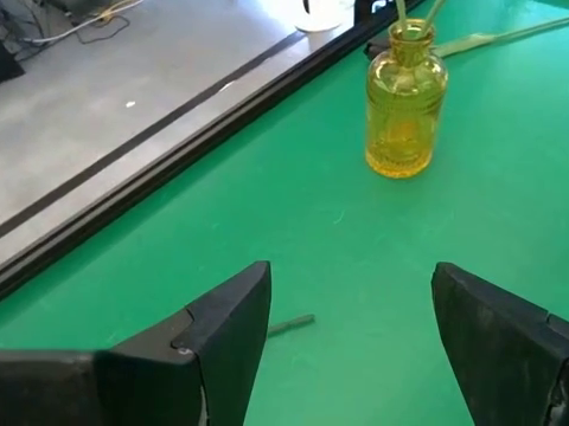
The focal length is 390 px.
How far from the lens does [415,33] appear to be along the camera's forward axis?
10.92 inches

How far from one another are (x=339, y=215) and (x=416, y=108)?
11.5 cm

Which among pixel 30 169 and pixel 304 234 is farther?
pixel 30 169

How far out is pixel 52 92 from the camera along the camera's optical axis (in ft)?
8.167

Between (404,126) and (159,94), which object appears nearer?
(404,126)

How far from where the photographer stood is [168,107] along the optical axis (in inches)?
86.35

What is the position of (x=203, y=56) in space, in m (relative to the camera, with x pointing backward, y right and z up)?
(-2.466, -0.508, 0.991)

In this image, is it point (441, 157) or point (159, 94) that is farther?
point (159, 94)

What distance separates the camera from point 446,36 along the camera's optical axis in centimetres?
50.3

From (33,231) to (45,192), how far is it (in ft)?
0.793

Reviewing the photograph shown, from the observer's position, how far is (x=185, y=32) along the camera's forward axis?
270.3 cm

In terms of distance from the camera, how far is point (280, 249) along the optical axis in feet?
1.120

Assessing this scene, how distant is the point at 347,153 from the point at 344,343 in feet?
0.657

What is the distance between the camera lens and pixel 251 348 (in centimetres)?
9.1

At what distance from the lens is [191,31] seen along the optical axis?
2.700 meters

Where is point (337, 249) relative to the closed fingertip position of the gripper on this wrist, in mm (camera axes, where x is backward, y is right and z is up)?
(-223, 29, -11)

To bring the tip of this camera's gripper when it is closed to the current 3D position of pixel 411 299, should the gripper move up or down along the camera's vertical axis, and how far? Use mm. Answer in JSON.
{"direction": "down", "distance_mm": 47}

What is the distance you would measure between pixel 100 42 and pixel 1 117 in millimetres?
879

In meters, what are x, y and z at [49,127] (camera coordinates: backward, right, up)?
(-2.253, -1.328, 0.486)

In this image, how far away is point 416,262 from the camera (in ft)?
1.020

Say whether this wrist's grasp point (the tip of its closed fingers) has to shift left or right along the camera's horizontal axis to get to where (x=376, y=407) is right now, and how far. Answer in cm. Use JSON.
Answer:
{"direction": "right", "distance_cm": 4.4}

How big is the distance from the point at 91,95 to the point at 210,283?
2.480m

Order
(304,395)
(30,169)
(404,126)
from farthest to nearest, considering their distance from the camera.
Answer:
(30,169), (404,126), (304,395)

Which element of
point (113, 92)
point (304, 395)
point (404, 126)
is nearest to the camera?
point (304, 395)

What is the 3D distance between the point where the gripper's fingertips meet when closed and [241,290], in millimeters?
34

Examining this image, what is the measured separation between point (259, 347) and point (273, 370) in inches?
7.85

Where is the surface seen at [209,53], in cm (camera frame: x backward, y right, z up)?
(-247.1, -47.2, 100.9)
